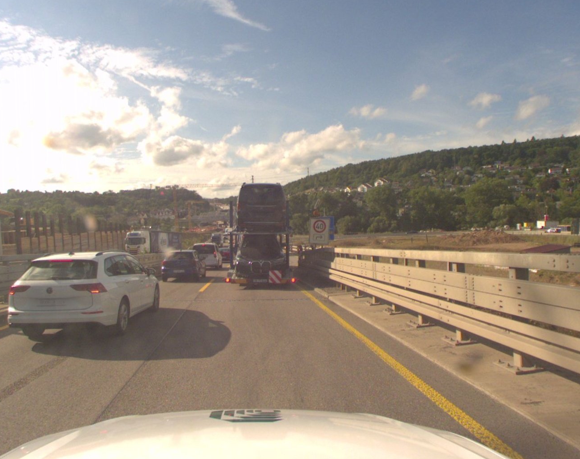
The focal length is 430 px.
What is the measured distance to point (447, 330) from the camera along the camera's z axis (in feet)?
23.7

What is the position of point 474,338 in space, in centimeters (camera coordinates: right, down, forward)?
(263, 157, 663)

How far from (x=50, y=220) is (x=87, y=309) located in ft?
164

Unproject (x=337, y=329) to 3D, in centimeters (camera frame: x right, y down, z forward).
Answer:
(79, 175, 782)

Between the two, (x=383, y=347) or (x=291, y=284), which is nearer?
(x=383, y=347)

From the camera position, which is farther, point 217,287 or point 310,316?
point 217,287

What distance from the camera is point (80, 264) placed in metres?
6.55

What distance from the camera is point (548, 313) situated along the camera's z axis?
176 inches

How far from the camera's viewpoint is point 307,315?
9242 millimetres

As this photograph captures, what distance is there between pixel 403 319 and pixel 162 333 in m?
4.42

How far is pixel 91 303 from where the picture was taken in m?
6.27

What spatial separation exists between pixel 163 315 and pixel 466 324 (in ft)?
20.1

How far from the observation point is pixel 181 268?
1876 centimetres

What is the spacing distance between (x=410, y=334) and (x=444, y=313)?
0.73m

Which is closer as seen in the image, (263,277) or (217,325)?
(217,325)

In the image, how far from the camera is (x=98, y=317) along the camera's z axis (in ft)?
20.6

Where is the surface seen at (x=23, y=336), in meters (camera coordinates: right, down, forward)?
(-4.02, 1.59, 6.07)

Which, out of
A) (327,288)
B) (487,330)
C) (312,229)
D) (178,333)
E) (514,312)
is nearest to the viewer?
(514,312)

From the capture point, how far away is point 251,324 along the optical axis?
835 cm

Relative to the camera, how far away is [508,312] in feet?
16.7

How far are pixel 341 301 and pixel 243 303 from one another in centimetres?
253

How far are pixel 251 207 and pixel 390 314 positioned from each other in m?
7.90

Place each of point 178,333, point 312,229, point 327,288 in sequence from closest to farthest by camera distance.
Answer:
point 178,333 < point 327,288 < point 312,229
